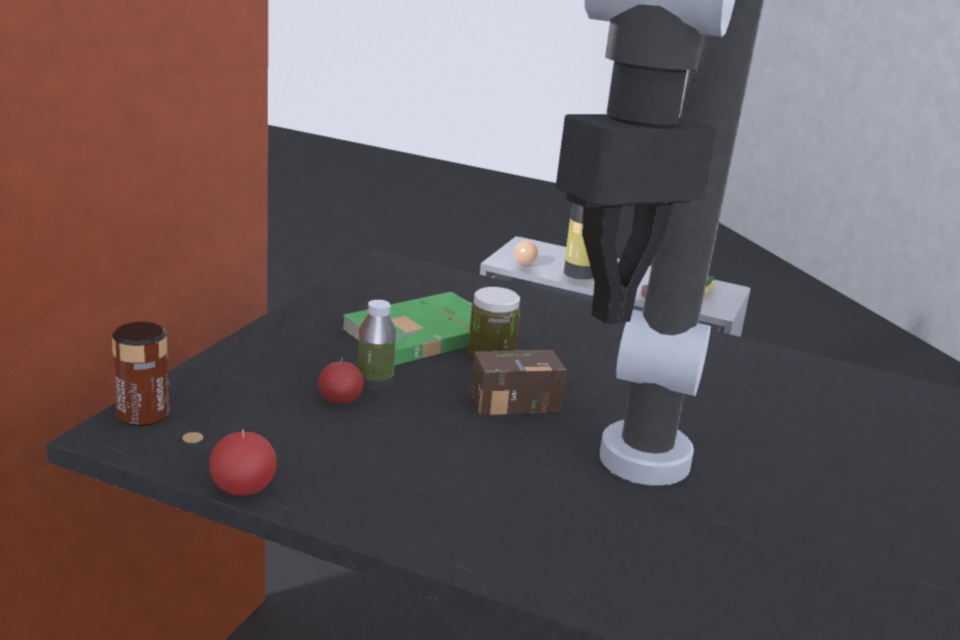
Operator: How far back from the lens is the surface at (241, 116)?
Robot: 196 cm
Operator: How far back from the lens is the box at (517, 382)?
Robot: 146 cm
Operator: How far back from the lens is the jar at (494, 320)?
Robot: 157 cm
Operator: How far back from the lens is the book at (423, 325)?
Robot: 167 cm
Operator: How far back from the lens is the bottle at (377, 347)?
Robot: 148 cm
Operator: How far back from the lens is the surface at (345, 329)?
Robot: 168 cm
Operator: camera distance: the surface at (622, 475) less than the surface at (842, 233)?
Robot: yep
Operator: For the log: distance between the jar at (494, 320) and the book at (423, 325)?
Robot: 15 cm
